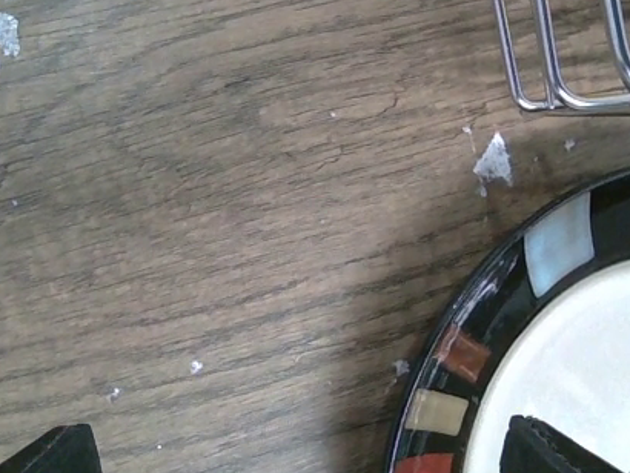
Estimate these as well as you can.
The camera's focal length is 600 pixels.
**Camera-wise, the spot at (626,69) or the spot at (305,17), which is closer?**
the spot at (626,69)

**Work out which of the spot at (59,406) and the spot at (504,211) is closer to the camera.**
the spot at (59,406)

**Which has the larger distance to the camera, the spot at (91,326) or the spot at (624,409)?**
the spot at (624,409)

